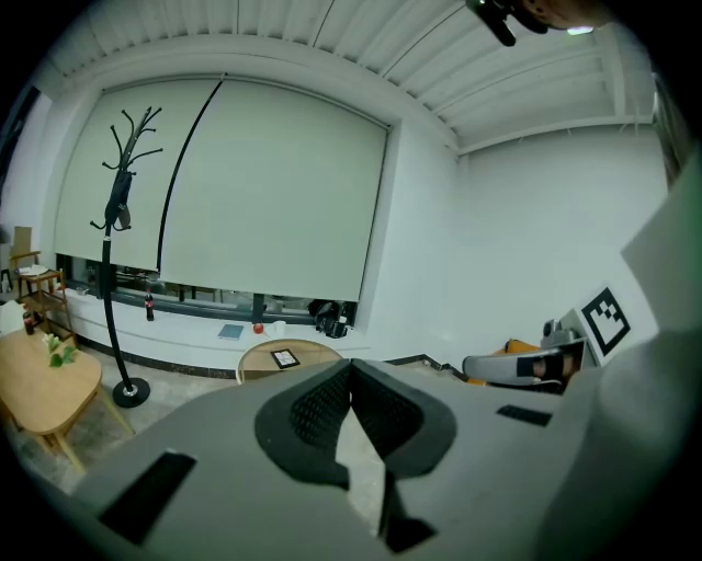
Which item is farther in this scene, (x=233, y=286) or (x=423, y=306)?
(x=423, y=306)

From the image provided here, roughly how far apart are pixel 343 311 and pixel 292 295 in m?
0.460

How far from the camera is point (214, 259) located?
102.8cm

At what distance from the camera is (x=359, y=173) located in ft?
4.539

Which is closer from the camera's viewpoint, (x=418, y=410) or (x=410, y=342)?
(x=418, y=410)

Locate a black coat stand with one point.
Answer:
[108, 263]

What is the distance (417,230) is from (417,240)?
97 millimetres

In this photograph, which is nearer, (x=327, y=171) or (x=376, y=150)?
(x=327, y=171)

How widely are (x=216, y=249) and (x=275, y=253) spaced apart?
1.494 feet

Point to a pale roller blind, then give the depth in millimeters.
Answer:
[264,187], 1094 millimeters

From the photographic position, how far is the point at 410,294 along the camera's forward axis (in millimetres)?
1597

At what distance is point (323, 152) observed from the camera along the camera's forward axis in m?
1.216

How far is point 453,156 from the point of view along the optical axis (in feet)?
5.394

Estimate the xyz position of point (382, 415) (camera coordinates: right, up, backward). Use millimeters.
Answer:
(17, -73, -72)

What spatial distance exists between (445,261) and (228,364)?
233.7 cm

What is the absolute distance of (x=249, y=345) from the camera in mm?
975

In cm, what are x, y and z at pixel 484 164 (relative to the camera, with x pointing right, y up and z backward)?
(160.3, 137.4, -142.3)

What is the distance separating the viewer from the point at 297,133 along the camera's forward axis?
1093mm

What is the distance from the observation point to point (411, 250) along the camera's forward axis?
4.976 feet
